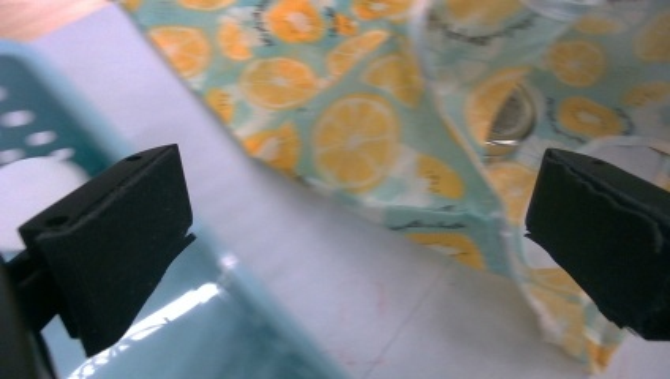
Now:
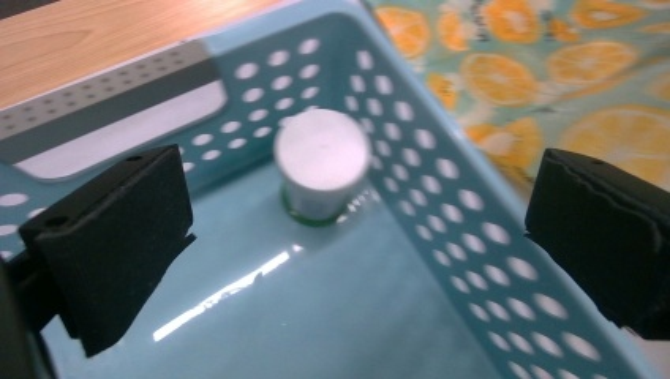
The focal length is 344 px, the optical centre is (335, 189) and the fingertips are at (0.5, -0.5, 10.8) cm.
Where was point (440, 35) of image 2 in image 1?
[221, 47]
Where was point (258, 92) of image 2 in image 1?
out of view
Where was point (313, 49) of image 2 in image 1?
[4, 97]
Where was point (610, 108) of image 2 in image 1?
[340, 99]
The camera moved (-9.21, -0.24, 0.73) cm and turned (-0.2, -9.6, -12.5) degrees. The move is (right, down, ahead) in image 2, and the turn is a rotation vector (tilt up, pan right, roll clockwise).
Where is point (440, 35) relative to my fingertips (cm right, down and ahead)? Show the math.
In image 1: (221, 47)
Lens distortion: small
With the camera's turn undone = (221, 47) rotated by (0.2, 9.6, 12.5) degrees = (314, 36)
Disparity in x = 314 - 440 = -126 px
Pixels from centre = 314 - 335 = -21 px
Depth = (focal length * move right - pixels from centre * move ahead) / disparity = (344 * (-9.21) - (-21) * 0.73) / (-126) = (-3168.24 - (-15.33)) / (-126) = -3152.91 / (-126) = 25.0 cm
Right of the camera = (x - centre x) * depth / focal length = (440 - 335) * 25.0 / 344 = 7.6 cm
Down from the camera = (y - centre y) * depth / focal length = (35 - 189) * 25.0 / 344 = -11.2 cm
Offset = (right, down, depth) - fingertips = (7.6, -11.2, 25.0) - (0.5, -0.5, 10.8) = (7.1, -10.7, 14.2) cm
Is that point where the fingertips would close? no
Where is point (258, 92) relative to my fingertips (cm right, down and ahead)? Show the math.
In image 1: out of view, so can't triangulate
Depth: about 15.9 cm
Right of the camera = (x - centre x) * depth / focal length = (258 - 335) * 15.9 / 344 = -3.6 cm
Down from the camera = (y - centre y) * depth / focal length = (92 - 189) * 15.9 / 344 = -4.5 cm
Offset = (right, down, depth) - fingertips = (-3.6, -4.5, 15.9) - (0.5, -0.5, 10.8) = (-4.1, -4.0, 5.1) cm
Is that point where the fingertips would close? no
